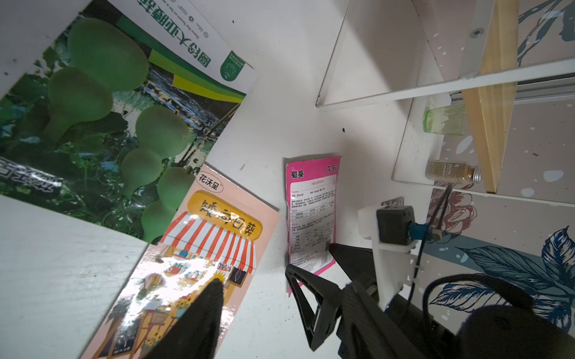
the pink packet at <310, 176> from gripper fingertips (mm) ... 196
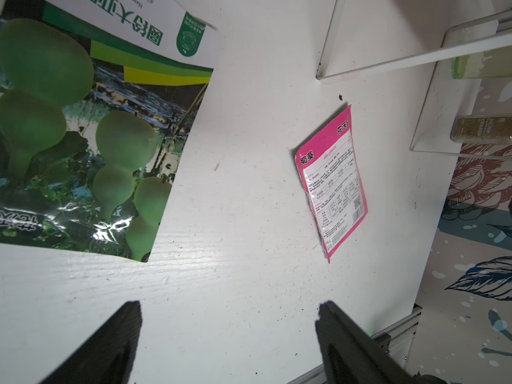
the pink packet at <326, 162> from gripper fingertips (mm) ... 224
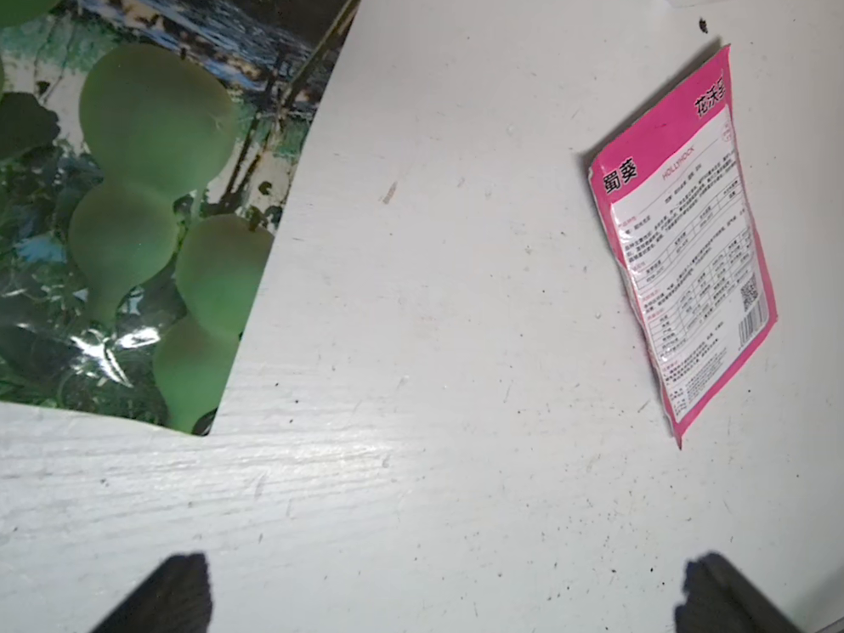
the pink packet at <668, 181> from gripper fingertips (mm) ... 231
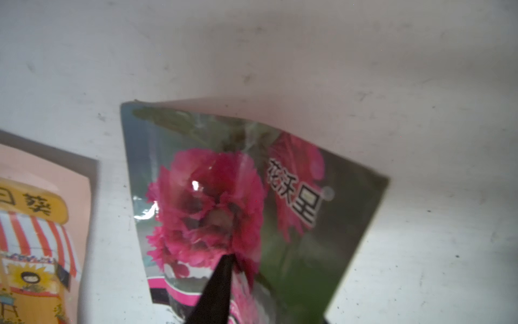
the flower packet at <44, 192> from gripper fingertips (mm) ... 119
